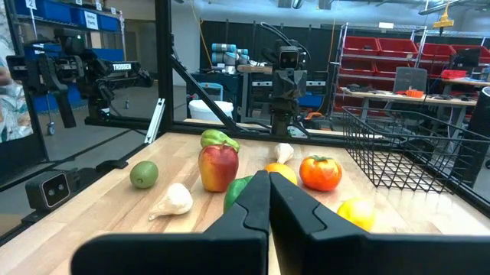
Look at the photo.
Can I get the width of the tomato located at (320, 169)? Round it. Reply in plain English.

The tomato located at (320, 169): about 8 centimeters.

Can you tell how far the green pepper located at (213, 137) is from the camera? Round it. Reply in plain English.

It's about 62 centimeters away.

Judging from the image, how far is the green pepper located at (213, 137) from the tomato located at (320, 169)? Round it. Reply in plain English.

The distance is about 28 centimeters.

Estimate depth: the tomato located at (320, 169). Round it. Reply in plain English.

Somewhere near 47 centimeters.

